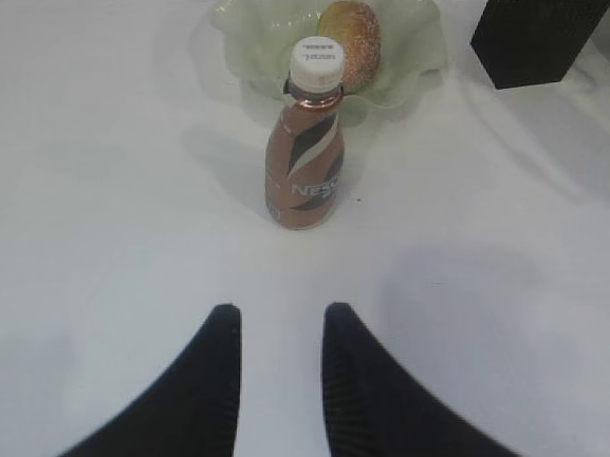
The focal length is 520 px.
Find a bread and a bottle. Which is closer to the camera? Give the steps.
Bread: pixel (350, 23), depth ≈ 47.8 cm
Bottle: pixel (306, 148), depth ≈ 34.6 cm
Compare the depths: 34.6 < 47.8
Answer: bottle
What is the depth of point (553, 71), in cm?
51.4
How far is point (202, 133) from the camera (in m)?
0.482
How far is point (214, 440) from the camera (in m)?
0.081
